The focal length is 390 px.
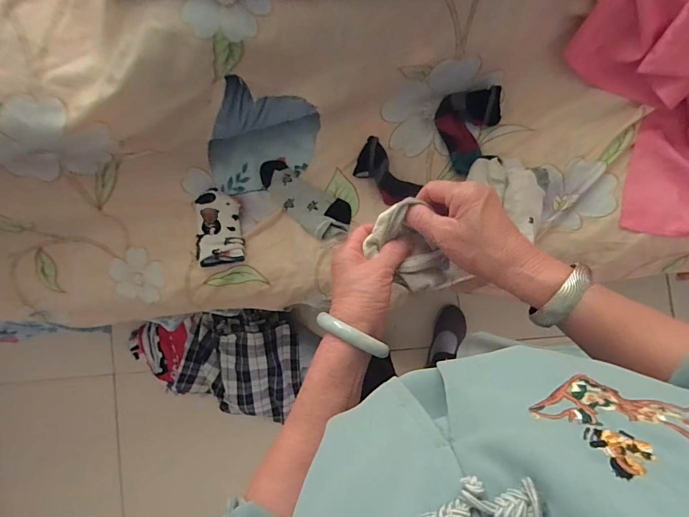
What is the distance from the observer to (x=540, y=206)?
636 millimetres

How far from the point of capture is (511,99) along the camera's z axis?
2.190 ft

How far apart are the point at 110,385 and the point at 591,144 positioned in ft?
4.87

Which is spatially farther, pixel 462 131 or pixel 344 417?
pixel 462 131

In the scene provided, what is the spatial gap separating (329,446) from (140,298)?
2.093 feet

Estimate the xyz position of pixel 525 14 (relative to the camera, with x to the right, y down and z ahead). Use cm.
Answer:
(26.3, -35.4, 56.8)

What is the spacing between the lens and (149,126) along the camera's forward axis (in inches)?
23.68

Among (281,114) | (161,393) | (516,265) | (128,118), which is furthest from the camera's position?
(161,393)

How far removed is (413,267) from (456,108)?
419 millimetres

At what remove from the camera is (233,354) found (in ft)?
3.63

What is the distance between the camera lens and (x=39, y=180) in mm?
647

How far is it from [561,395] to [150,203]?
71.4 centimetres

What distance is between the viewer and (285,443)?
0.32 meters

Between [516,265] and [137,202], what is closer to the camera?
[516,265]

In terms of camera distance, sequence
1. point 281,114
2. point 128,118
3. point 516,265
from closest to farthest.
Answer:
point 516,265, point 128,118, point 281,114

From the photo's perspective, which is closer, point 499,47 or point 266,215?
point 499,47

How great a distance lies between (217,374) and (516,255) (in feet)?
3.35

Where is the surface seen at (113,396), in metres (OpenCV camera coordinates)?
(-0.760, 0.454, 1.285)

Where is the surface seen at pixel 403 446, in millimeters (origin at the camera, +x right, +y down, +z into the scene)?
(32, 104, 215)

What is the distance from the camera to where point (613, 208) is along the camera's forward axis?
637 millimetres

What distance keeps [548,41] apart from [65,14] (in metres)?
0.71

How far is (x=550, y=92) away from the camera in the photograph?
0.65m

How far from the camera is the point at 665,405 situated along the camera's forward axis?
19.6 centimetres
